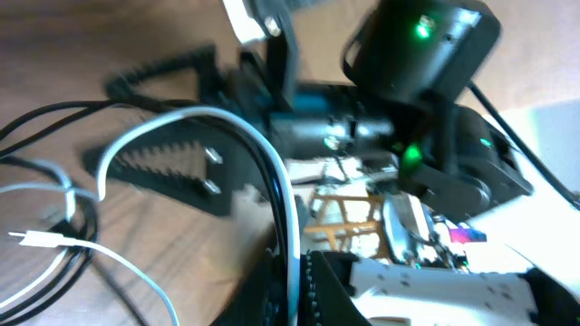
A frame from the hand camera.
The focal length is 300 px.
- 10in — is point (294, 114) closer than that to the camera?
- yes
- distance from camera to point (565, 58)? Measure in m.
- approx. 0.622m
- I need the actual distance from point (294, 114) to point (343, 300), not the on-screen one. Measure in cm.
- approx. 12.7cm
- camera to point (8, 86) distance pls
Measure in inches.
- approx. 9.5in
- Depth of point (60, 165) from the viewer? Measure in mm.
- approx. 265mm
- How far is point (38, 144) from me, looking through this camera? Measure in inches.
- approx. 10.0in
